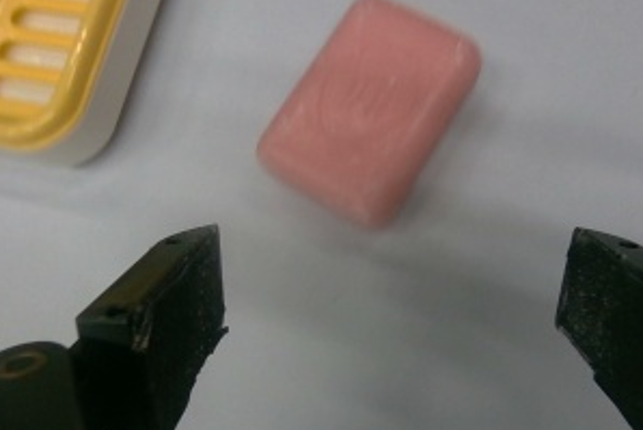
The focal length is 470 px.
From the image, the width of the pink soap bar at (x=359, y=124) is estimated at 0.051 meters.
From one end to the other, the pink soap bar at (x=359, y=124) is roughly 0.076 meters.
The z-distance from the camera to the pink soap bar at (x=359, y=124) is 0.158 meters.
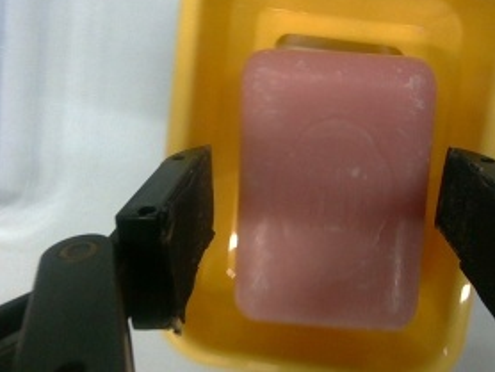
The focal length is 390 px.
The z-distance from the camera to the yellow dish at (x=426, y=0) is 0.115 meters.
